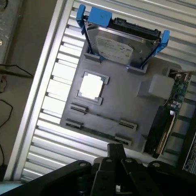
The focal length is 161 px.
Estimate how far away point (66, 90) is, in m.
0.362
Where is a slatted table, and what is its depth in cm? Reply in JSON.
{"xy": [56, 87], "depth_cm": 36.4}
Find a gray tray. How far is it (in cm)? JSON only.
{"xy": [124, 102], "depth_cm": 34.9}
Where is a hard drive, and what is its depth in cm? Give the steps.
Pixel: (115, 45)
Edges: (81, 28), (157, 52)
Span in pixels = sqrt((157 - 81)^2 + (52 - 28)^2) = 80 px
True span ≈ 11.0 cm
Depth = focal length * true span / span in pixels = 161 * 11.0 / 80 = 22.1 cm
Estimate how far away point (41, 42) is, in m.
1.180
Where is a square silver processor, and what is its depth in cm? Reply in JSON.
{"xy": [91, 87], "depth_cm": 33.8}
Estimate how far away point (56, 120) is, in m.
0.366
